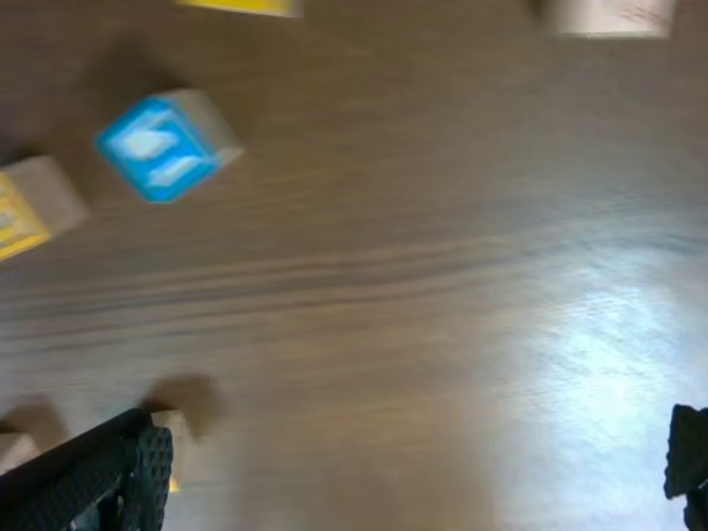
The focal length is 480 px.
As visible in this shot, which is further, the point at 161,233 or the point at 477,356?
the point at 477,356

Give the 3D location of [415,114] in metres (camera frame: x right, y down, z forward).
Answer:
(0.026, -0.064, 0.201)

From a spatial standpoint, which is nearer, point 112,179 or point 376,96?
point 376,96

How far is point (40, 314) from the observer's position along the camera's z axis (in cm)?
25.4

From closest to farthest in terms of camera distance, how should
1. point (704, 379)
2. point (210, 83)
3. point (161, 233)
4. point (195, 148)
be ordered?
point (195, 148) < point (210, 83) < point (161, 233) < point (704, 379)

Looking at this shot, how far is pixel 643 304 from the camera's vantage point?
23.3cm

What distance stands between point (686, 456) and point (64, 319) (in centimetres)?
26.9

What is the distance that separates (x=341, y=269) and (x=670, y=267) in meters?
0.163

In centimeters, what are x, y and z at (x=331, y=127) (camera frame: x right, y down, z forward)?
(-0.9, -5.9, 20.5)

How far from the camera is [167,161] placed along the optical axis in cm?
18.3

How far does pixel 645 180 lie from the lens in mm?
206

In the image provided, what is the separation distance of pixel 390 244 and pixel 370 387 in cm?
8.6

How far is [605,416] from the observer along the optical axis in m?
0.265

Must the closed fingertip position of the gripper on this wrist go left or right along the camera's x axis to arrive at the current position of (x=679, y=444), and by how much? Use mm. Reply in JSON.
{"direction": "right", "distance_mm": 49}

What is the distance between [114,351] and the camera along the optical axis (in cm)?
26.1

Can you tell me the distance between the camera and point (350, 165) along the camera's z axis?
21.2cm

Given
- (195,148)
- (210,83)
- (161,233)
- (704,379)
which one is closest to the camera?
(195,148)

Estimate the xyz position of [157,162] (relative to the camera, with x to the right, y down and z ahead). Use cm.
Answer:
(-7.2, -3.8, 18.3)

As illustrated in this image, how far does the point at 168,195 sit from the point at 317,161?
0.062 m

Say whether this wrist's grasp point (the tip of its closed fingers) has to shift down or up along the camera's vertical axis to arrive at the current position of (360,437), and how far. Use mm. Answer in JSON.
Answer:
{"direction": "down", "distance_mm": 65}

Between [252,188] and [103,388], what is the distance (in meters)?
0.146

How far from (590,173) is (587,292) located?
0.203 feet

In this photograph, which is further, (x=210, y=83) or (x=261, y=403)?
(x=261, y=403)

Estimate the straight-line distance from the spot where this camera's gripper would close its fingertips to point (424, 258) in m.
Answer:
0.142

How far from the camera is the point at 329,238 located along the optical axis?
0.744ft

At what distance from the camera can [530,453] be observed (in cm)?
27.9

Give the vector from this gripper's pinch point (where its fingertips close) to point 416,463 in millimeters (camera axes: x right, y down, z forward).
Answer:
(30, 85, 192)
